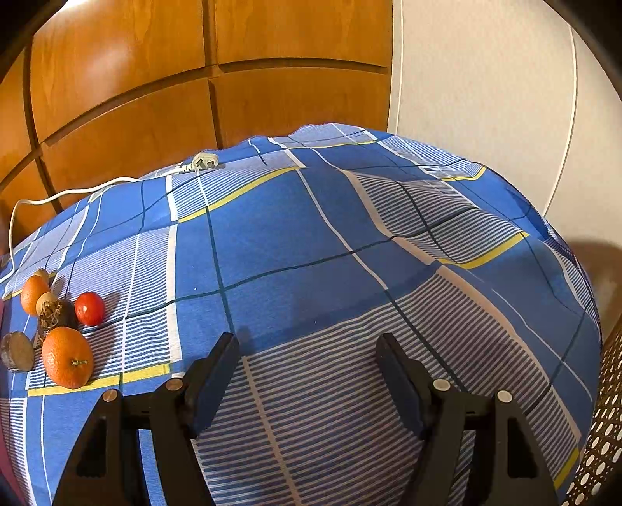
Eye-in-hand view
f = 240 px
* **the blue checked cloth at (x=311, y=253) camera distance (cm):** 17.5
* **true distance the blue checked cloth at (x=311, y=253) to the point at (x=354, y=80) (cm):** 46.4
* **the point at (x=198, y=352) observed depth (cm):** 11.7
* **the point at (x=437, y=263) depth (from camera) (cm):** 14.8
* **the point at (x=439, y=193) depth value (cm):** 19.3
* **dist the point at (x=413, y=189) to the point at (x=437, y=263) (cm):** 8.4
